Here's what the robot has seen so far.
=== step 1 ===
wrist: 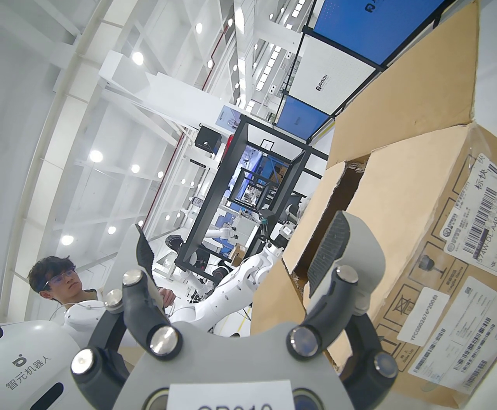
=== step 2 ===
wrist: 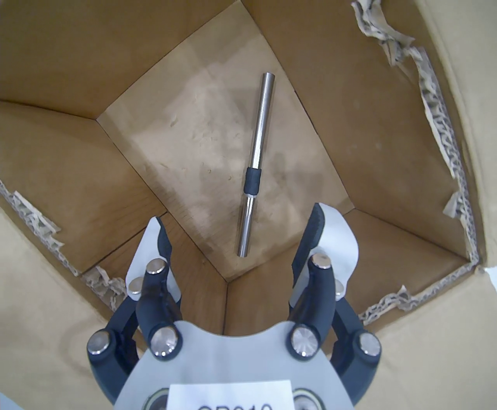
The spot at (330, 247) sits 8.4 cm from the camera.
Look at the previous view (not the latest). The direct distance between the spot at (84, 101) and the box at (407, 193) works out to 415.1 cm.
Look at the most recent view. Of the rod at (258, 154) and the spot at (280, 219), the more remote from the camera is the spot at (280, 219).
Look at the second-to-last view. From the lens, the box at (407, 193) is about 17.0 cm away.
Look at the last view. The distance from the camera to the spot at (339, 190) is 25.4 cm.
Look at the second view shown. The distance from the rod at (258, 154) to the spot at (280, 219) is 9.8 cm.
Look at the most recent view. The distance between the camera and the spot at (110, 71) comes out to 17.9 cm.
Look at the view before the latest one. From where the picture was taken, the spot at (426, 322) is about 14.8 cm away.
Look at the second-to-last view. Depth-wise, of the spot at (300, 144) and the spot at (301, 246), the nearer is the spot at (301, 246).
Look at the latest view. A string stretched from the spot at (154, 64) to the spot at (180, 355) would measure 27.7 cm.
